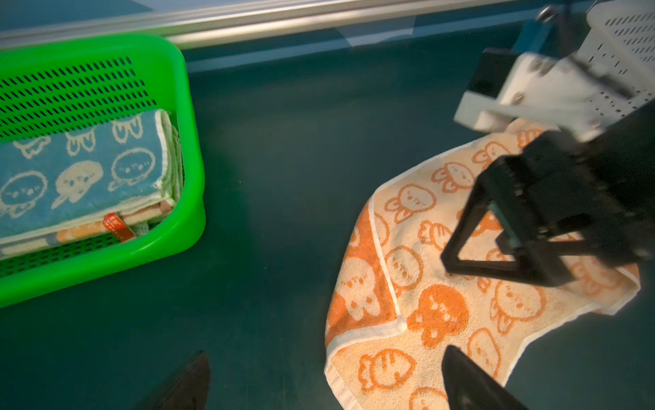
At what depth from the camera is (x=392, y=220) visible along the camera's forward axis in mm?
292

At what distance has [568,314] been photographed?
25.7 cm

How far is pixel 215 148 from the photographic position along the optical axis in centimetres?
32.7

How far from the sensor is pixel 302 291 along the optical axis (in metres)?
0.258

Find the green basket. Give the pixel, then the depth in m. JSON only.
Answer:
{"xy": [191, 141], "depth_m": 0.220}

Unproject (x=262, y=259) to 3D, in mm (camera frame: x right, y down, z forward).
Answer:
(-77, 60, 270)

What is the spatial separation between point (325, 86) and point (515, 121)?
0.282 m

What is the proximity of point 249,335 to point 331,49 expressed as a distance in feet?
1.408

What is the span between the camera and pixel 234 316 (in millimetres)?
245

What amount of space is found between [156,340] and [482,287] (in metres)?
0.360

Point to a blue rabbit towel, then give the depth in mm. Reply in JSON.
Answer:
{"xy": [80, 169], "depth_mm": 263}

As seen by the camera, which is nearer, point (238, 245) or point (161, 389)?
point (161, 389)

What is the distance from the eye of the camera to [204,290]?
0.255m

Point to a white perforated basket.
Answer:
[626,33]

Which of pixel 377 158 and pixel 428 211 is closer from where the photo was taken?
pixel 428 211

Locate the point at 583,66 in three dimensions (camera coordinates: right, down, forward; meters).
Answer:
(0.148, -0.075, 0.138)

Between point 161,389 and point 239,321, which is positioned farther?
point 239,321

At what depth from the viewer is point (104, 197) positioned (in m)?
0.246

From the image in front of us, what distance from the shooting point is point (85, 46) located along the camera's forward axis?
0.270 metres

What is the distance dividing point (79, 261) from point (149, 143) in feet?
0.485
